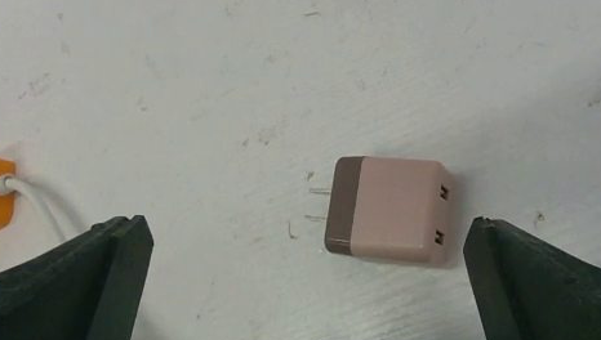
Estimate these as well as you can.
Measured in 3D, the distance from the spot at pixel (155, 151) to the spot at pixel (138, 12) is 10.8cm.
Between the spot at pixel (546, 153) and the spot at pixel (85, 322), the one closer to the camera is the spot at pixel (85, 322).
The spot at pixel (419, 54) lies at roughly 25.9cm from the camera.
